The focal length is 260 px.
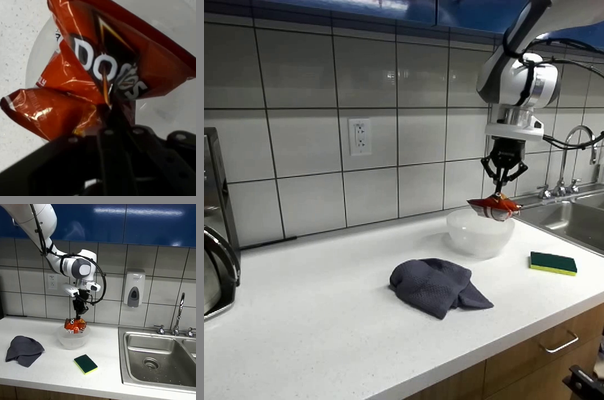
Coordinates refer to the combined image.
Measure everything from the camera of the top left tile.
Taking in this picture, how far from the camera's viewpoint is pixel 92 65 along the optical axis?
0.484ft

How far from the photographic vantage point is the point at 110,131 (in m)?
0.13

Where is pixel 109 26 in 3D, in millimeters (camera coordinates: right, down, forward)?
(6, -40, 145)

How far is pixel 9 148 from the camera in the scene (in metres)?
0.34

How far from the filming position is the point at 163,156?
10.6cm

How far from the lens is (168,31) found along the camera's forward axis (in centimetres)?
26.3

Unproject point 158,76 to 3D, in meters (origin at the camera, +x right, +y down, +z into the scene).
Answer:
(0.036, -0.013, 0.164)

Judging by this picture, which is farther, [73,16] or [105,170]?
[73,16]

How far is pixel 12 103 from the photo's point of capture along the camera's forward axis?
169 mm

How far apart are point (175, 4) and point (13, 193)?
23.4 cm

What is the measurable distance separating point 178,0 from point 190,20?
0.02 m

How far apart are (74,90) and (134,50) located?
44mm

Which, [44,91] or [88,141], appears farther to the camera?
[44,91]

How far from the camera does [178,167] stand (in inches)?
3.91

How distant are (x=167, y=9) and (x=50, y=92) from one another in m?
0.15

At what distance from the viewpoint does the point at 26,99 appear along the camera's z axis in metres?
0.17

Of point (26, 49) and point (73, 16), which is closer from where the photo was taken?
point (73, 16)
